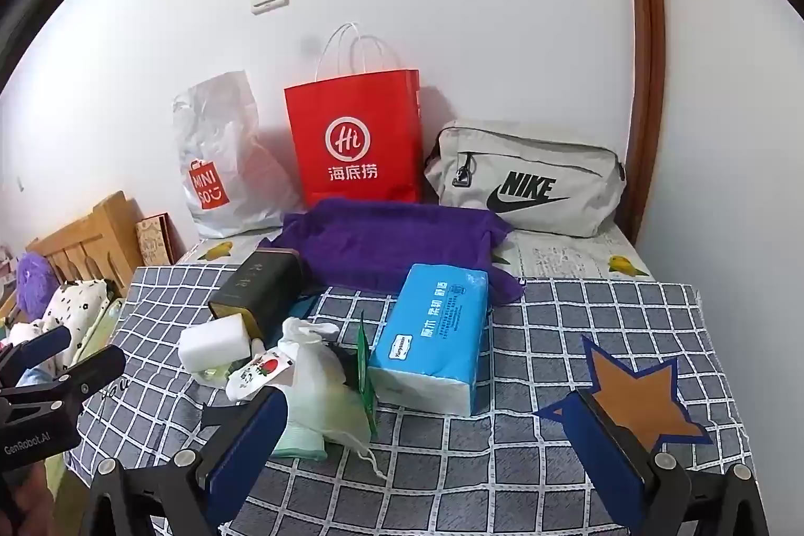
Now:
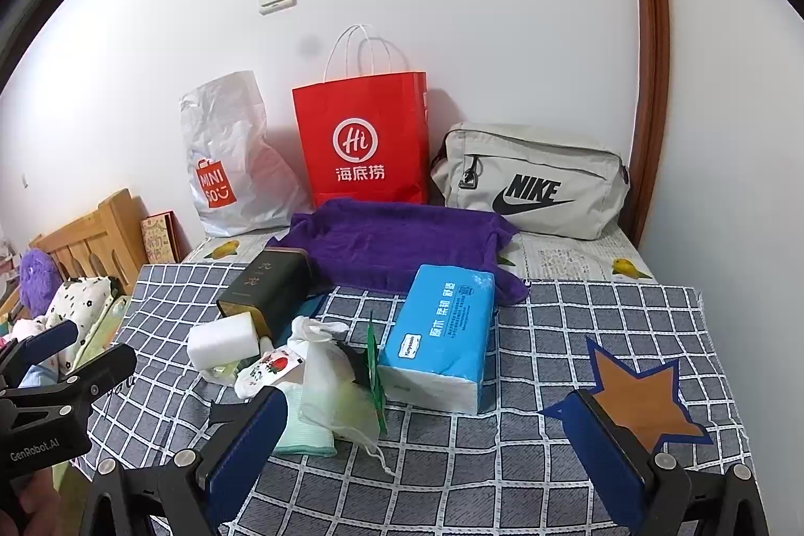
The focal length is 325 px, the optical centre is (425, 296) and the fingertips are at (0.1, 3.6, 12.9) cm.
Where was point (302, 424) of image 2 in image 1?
[291, 427]
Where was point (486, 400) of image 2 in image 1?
[480, 401]
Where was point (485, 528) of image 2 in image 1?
[479, 533]
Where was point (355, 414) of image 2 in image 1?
[346, 417]
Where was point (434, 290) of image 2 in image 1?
[426, 290]
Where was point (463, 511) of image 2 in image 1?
[455, 515]
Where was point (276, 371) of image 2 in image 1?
[266, 373]
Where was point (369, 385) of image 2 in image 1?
[358, 387]
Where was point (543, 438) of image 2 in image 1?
[538, 440]
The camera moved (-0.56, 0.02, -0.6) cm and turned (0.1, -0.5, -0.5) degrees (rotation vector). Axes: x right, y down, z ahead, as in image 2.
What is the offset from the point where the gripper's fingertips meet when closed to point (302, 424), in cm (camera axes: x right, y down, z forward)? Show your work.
Match in image 1: (291, 427)
Lens distortion: too large to triangulate
Estimated depth ~ 24.9 cm
Right of the camera ~ -10.5 cm
Down from the camera ~ 10.9 cm
Offset = (right, down, depth) - fingertips = (-10.5, 10.9, 24.9) - (0.1, 3.6, 12.9) = (-10.6, 7.3, 12.0) cm
Between the fingers? no
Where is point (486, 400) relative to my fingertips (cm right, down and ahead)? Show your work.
Match in image 1: (480, 401)
Lens distortion: small
Corrected for the turn = (480, 401) rotated by (-0.1, 0.5, 0.5) degrees = (482, 402)
Shift in x = 482 - 486 = -4 px, too small to triangulate
Estimated depth ~ 29.6 cm
Right of the camera ~ 5.9 cm
Down from the camera ~ 9.9 cm
Offset = (right, down, depth) - fingertips = (5.9, 9.9, 29.6) - (0.1, 3.6, 12.9) = (5.8, 6.3, 16.7) cm
Between the fingers? no
